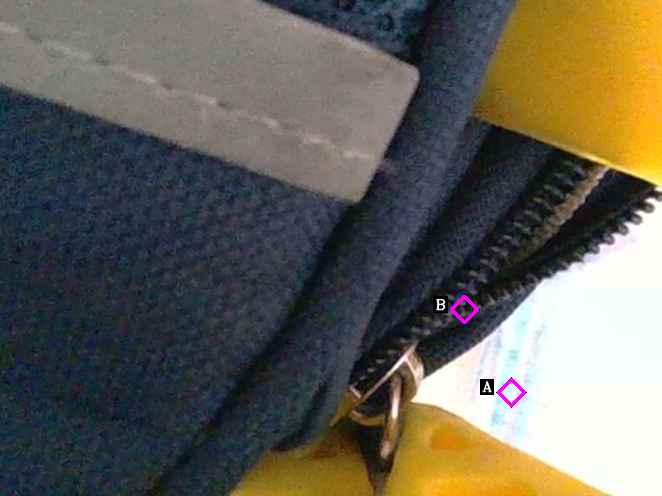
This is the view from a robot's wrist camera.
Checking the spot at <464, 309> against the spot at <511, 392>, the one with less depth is the spot at <464, 309>.
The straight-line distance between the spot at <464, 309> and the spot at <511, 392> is 0.141 m.
